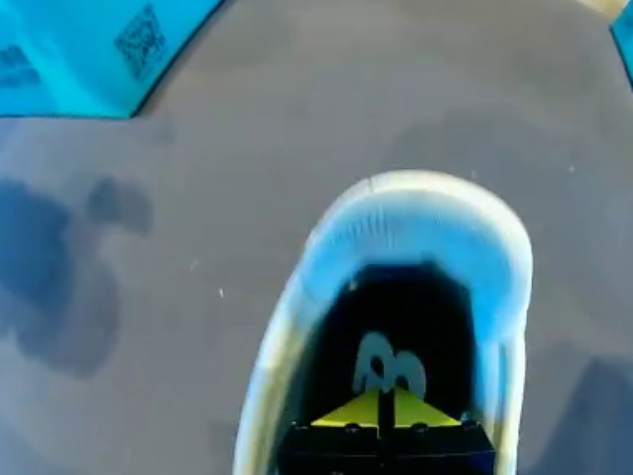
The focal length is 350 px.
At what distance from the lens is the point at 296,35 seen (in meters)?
0.237

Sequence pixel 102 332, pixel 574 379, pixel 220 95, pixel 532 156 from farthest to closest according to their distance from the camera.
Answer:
1. pixel 220 95
2. pixel 532 156
3. pixel 102 332
4. pixel 574 379

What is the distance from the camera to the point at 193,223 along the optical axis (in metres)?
0.189

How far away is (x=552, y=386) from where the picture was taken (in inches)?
5.71

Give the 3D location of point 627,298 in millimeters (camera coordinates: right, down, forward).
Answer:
(196, 37, 156)

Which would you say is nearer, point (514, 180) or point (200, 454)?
point (200, 454)

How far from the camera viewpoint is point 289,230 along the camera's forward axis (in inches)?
7.23

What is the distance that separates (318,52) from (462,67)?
10.6 centimetres

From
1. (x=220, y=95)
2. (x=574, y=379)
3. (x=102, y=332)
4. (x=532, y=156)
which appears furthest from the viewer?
(x=220, y=95)

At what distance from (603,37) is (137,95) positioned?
46.0 cm

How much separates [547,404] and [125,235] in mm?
260

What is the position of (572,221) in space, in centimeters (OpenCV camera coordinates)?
(15.7, -1.3, 17.6)

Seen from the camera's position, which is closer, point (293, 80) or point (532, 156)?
point (532, 156)

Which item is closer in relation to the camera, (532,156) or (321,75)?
(532,156)

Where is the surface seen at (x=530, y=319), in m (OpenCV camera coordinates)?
(0.114, 0.044, 0.159)

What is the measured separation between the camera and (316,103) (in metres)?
0.211

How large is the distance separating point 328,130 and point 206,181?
0.254ft

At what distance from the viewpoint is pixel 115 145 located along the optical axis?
0.702ft

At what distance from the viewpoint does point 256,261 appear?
0.179m

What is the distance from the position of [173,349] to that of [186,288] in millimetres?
33

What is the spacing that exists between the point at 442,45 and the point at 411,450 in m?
0.266

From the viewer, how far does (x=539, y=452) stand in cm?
13.3

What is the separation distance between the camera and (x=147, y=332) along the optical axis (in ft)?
0.559
